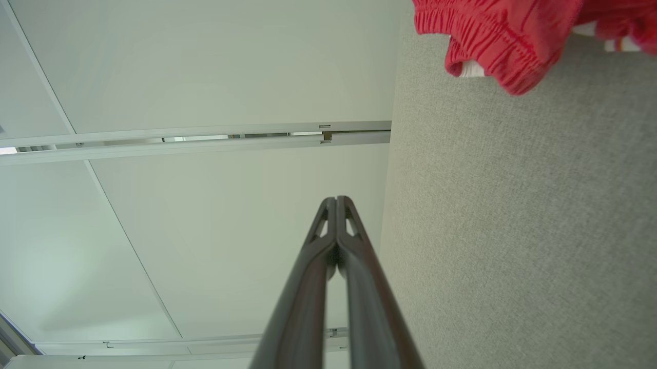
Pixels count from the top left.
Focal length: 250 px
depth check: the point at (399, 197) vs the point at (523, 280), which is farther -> The point at (399, 197).
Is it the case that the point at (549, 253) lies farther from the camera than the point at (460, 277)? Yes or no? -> No.
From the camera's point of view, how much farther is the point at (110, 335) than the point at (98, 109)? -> 19 in.
